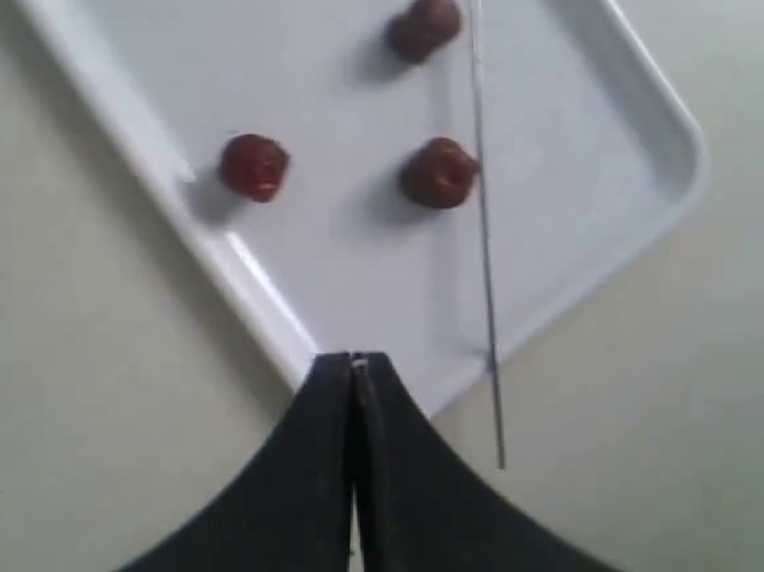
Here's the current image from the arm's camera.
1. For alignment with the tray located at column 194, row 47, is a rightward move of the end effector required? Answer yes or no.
no
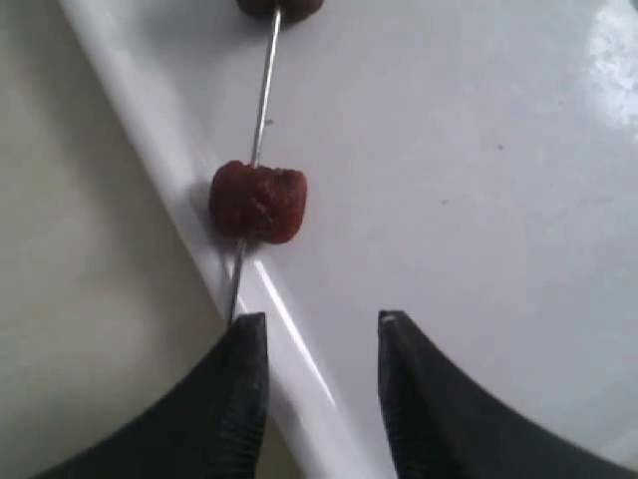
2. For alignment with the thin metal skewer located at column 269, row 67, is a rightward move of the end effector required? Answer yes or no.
no
